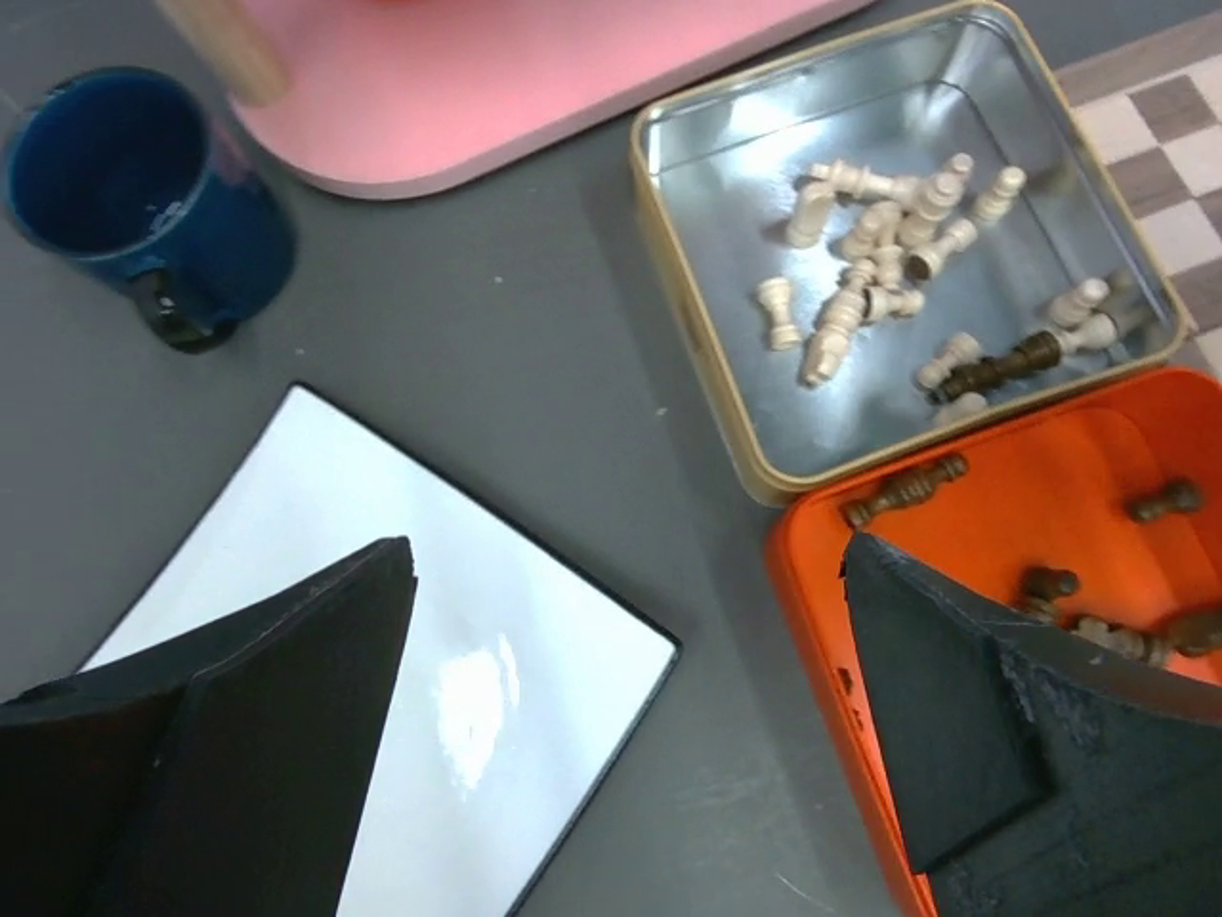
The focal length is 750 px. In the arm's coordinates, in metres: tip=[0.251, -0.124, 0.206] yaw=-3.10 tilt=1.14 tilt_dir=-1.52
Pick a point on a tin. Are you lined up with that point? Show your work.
Tin: at (695, 230)
Spot straight below the gripper: (643, 613)
Error right in the image ~ 0.028 m
Error up in the image ~ 0.187 m
Image right, in the arm's axes = (cos(yaw), sin(yaw)) = (cos(-3.10), sin(-3.10)) = (-0.999, -0.042)
Image up, in the arm's axes = (-sin(yaw), cos(yaw)) = (0.042, -0.999)
Move = error right * image right + error up * image up = 0.028 * (-0.999, -0.042) + 0.187 * (0.042, -0.999) = (-0.020, -0.188) m
Target = tip + move = (0.251, -0.124) + (-0.020, -0.188) = (0.231, -0.312) m
Length of the move = sqrt((-0.020)**2 + (-0.188)**2) = 0.189 m
Lined up (within 0.02 m)? 0.189 >= 0.02, so no
